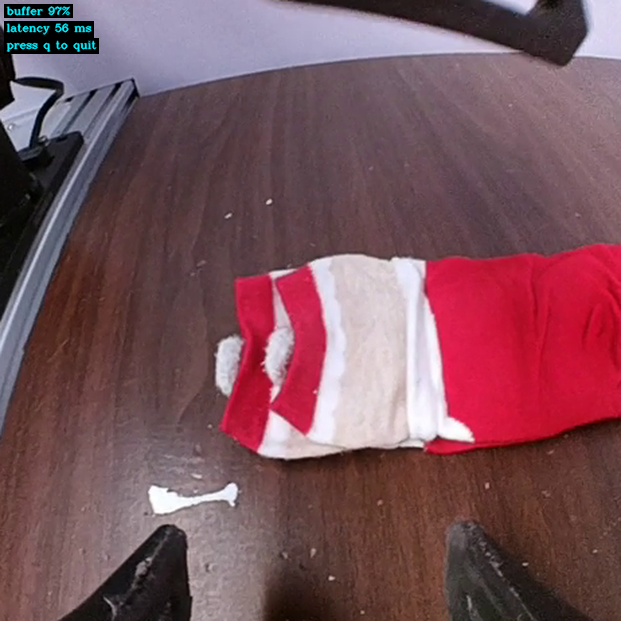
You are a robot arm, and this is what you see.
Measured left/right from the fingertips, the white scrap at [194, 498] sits four centimetres left.
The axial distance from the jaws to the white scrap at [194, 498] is four centimetres.
